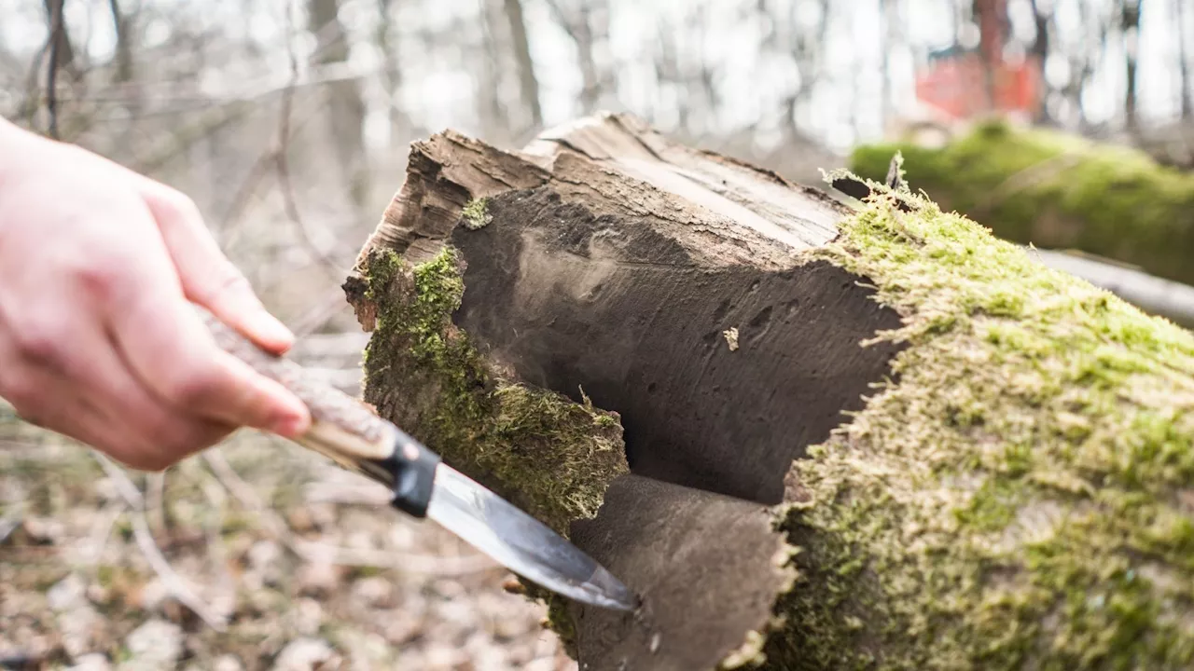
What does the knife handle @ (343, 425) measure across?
0.9 in
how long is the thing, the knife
7.9 in
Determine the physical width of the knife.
0.9 in
